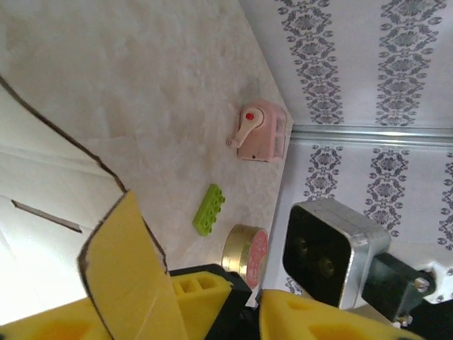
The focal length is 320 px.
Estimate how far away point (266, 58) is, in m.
0.562
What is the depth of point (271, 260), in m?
0.738
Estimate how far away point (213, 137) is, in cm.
41.2
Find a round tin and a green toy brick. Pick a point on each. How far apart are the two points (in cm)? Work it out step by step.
Round tin: at (246, 248), depth ≈ 47.1 cm
Green toy brick: at (205, 218), depth ≈ 40.0 cm
Gap in the image plane ≈ 8.1 cm
Depth gap = 47.1 - 40.0 = 7.1 cm
Distance = √(gap in the image plane² + depth gap²) = √(8.1² + 7.1²) = 10.8 cm
